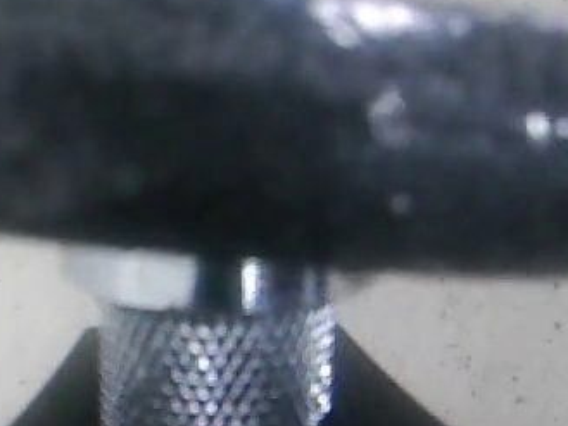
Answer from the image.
**I'm checking: the surface at x=278, y=326 further than 49 mm from the camera?
(1) Yes (2) No**
(1) Yes

**i need the depth for the dumbbell bar at x=214, y=390
(1) 89 mm (2) 44 mm**
(1) 89 mm

**How far is the dumbbell bar at x=214, y=390 to the surface at x=137, y=369?**
9 mm

**The surface at x=239, y=359 or the surface at x=510, y=409, which one's closer?
(1) the surface at x=239, y=359 (2) the surface at x=510, y=409**
(1) the surface at x=239, y=359

**Between the surface at x=7, y=252 and the surface at x=239, y=359, what's the distance?
(1) 145 mm (2) 307 mm**
(1) 145 mm

**Does the camera see the surface at x=7, y=252 at a greater distance than the surface at x=261, y=352?
(1) No (2) Yes**
(2) Yes

**Which sits further from the lens, the surface at x=137, y=369 or the surface at x=534, y=361?
(1) the surface at x=137, y=369 (2) the surface at x=534, y=361**
(2) the surface at x=534, y=361

